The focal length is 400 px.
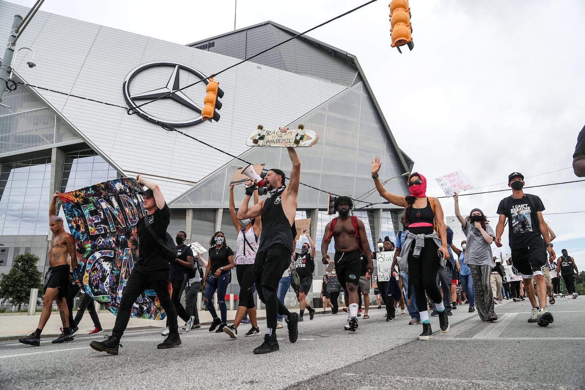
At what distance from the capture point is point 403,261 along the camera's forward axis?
15.7 feet

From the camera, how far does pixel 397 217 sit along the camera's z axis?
133ft

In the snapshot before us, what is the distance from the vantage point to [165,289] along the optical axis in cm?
445

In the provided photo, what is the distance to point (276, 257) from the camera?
3955 millimetres

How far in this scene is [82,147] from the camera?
3111cm

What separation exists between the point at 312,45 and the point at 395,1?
120 feet

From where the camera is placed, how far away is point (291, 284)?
909 cm

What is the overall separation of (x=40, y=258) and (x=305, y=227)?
26440mm

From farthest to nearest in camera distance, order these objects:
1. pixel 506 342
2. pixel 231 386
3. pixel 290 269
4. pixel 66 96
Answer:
pixel 66 96, pixel 290 269, pixel 506 342, pixel 231 386

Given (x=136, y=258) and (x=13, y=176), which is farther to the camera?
(x=13, y=176)

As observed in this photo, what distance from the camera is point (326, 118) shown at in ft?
116

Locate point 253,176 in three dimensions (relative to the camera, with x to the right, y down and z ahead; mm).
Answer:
(-472, -228, 4770)

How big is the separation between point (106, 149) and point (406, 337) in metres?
28.5

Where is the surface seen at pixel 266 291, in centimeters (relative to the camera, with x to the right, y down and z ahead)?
(-25, 95, 391)

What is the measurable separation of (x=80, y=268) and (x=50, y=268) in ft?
1.37

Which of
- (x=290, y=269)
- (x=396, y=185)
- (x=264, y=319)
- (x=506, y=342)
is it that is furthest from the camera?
(x=396, y=185)

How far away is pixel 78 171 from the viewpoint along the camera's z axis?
1252 inches

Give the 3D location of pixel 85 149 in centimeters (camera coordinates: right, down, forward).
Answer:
(-1641, -364, 3139)

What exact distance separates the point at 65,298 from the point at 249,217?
354cm

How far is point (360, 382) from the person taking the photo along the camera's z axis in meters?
2.21

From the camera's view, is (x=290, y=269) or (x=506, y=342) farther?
(x=290, y=269)

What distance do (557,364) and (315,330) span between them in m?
4.07

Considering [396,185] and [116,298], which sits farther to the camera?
[396,185]
